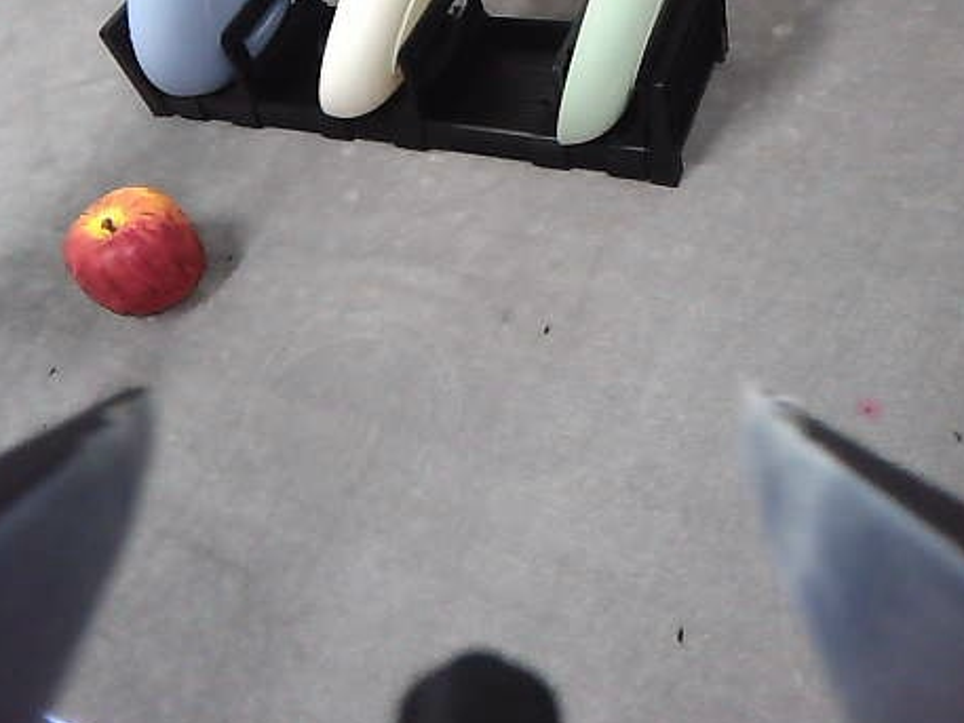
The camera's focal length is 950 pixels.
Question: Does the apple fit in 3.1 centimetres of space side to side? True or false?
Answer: False.

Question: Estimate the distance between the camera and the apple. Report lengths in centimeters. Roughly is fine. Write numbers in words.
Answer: Fifty-four centimetres.

